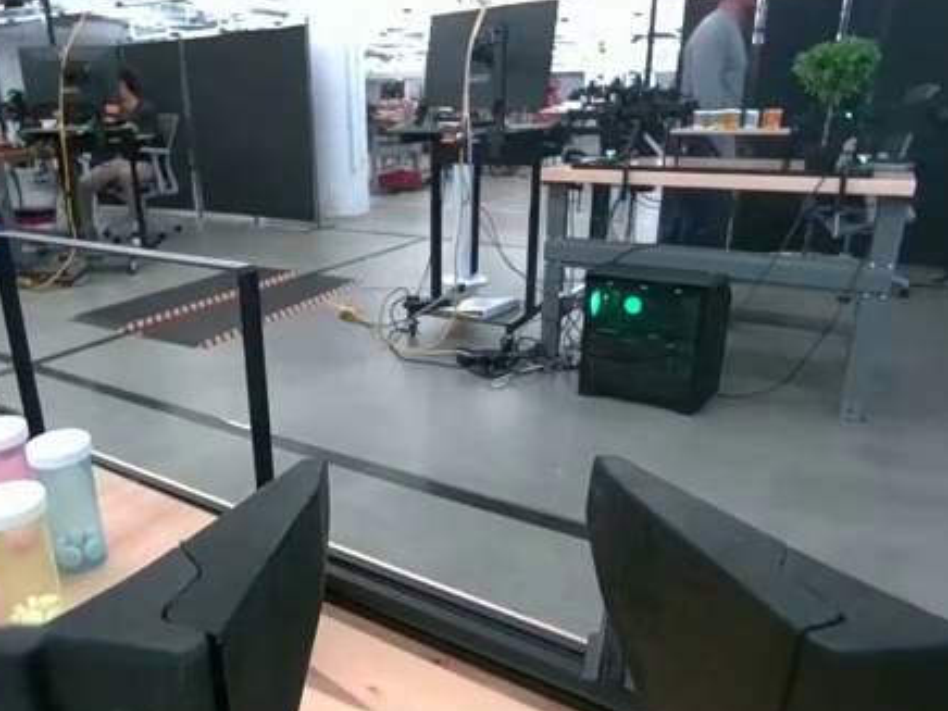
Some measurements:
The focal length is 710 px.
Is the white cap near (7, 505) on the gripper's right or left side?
left

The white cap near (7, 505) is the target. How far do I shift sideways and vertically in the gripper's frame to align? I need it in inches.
left by 6.2 inches; down by 3.4 inches

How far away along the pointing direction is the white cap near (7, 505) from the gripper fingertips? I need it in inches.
around 5.3 inches

